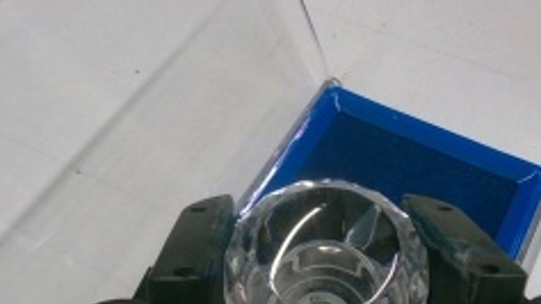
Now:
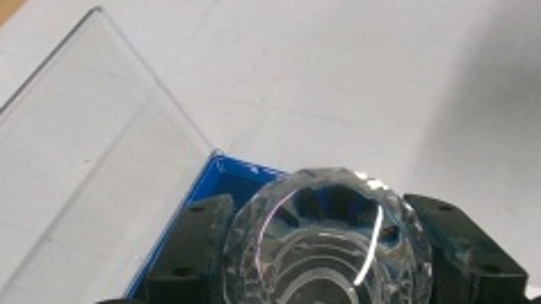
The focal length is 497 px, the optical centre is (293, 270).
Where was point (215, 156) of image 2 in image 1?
[331, 87]
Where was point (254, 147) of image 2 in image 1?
[374, 84]
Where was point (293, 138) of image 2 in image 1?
[424, 80]
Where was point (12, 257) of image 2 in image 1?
[25, 188]
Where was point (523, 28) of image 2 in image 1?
out of view
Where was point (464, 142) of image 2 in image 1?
out of view
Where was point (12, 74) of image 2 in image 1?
out of view
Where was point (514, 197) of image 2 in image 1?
out of view
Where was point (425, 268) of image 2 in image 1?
moved
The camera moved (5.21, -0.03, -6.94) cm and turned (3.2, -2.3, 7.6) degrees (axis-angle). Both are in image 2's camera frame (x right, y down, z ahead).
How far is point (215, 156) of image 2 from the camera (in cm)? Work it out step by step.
In image 1: (331, 87)
Lens distortion: small
Corrected for the turn = (331, 87) rotated by (-3.2, 2.3, -7.6) degrees = (328, 113)
Disparity in x = 328 - 215 = 113 px
Pixels from centre = 328 - 293 = 35 px
Depth = (focal length × move right - pixels from centre × move ahead) / disparity = (497 × 5.21 - 35 × (-6.94)) / 113 = (2589.37 - (-242.9)) / 113 = 2832.27 / 113 = 25.1 cm
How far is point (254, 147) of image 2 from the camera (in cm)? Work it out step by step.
In image 1: (374, 84)
Lens distortion: small
Corrected for the turn = (374, 84) rotated by (-3.2, 2.3, -7.6) degrees = (370, 104)
Disparity in x = 370 - 254 = 116 px
Pixels from centre = 370 - 293 = 77 px
Depth = (focal length × move right - pixels from centre × move ahead) / disparity = (497 × 5.21 - 77 × (-6.94)) / 116 = (2589.37 - (-534.38)) / 116 = 3123.75 / 116 = 26.9 cm
